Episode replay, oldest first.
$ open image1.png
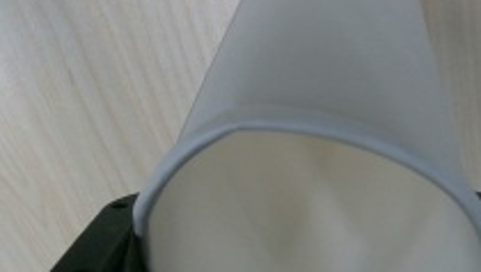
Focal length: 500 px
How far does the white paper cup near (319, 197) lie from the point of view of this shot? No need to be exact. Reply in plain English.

0.11 m, roughly.

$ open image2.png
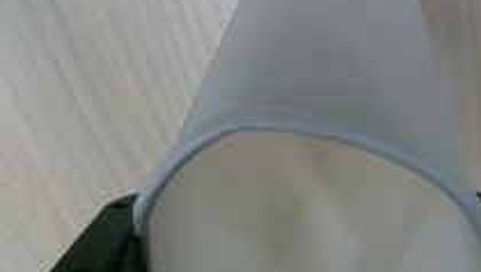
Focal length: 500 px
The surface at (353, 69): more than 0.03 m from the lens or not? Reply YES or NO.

YES

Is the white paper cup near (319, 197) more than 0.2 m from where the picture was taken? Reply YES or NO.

NO

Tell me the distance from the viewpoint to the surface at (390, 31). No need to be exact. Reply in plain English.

Approximately 0.09 m.

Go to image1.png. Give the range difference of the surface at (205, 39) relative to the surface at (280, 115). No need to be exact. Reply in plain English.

It's 0.15 m farther away.

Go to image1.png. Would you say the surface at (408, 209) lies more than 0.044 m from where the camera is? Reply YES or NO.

YES

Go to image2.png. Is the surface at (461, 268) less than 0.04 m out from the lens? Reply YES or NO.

NO

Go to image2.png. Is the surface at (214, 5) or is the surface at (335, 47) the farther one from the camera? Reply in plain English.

The surface at (214, 5) is more distant.

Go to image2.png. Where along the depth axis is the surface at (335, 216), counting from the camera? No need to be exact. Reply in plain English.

Around 0.11 m.

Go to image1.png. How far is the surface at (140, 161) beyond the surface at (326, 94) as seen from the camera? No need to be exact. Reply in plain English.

Around 0.18 m, I think.

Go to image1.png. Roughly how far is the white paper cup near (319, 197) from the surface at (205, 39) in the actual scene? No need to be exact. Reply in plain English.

About 0.11 m, straight-line.

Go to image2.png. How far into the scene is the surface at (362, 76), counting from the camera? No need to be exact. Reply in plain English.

Estimated at 0.07 m.

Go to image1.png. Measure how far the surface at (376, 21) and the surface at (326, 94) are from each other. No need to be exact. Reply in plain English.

I'd say 0.03 m.

